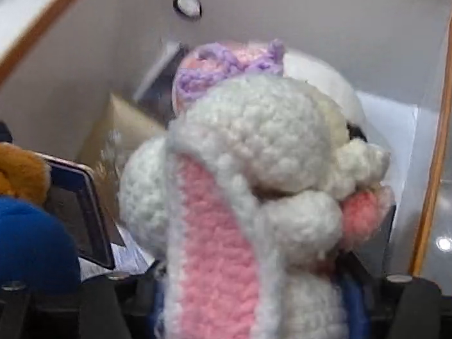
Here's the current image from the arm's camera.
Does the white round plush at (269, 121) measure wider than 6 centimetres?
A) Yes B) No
B)
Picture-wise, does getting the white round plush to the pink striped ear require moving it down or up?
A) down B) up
A)
